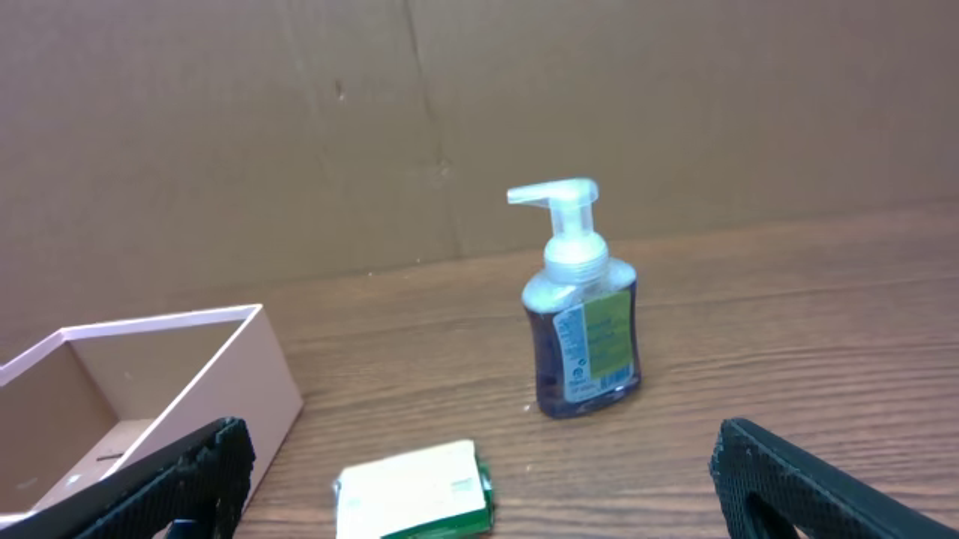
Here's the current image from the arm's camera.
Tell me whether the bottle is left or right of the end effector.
Right
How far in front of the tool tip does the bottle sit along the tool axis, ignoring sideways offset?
210 millimeters
